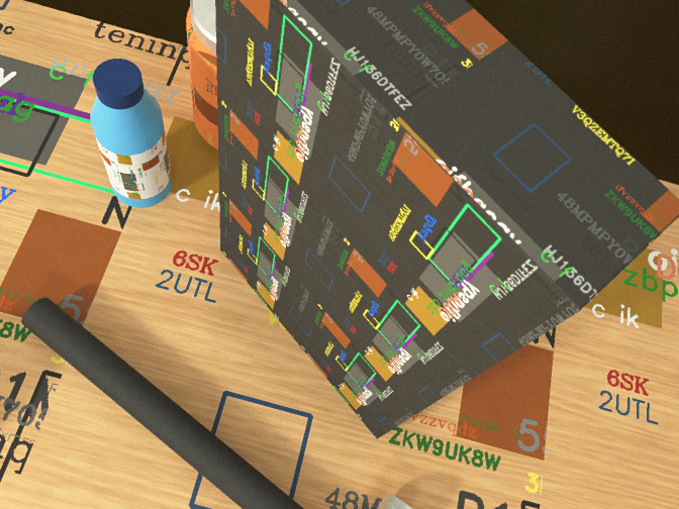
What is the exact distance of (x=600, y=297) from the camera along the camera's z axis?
1.798ft

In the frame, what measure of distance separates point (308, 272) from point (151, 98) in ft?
0.55

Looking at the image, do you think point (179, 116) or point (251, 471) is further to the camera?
point (179, 116)

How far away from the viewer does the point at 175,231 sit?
510 millimetres

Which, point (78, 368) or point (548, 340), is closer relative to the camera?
point (78, 368)

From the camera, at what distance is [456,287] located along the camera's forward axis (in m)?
0.25

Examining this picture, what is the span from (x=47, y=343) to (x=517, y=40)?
645 mm

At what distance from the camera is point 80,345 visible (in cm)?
43.8

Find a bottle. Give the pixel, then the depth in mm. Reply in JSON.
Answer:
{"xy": [130, 134], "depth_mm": 426}

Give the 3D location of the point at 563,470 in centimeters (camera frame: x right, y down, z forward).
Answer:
(16.5, 16.0, 48.5)

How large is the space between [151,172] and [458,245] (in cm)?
30.4

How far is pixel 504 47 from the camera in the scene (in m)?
0.24

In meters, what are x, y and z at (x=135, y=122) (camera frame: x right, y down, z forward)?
(-0.134, -0.087, 0.422)

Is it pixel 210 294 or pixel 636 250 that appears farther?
pixel 210 294

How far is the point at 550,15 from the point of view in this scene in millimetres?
762

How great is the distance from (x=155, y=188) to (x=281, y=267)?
0.15 meters

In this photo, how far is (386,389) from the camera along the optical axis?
1.278ft

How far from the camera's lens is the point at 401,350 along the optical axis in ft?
1.10

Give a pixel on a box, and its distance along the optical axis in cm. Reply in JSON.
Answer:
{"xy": [413, 192], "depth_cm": 23.8}
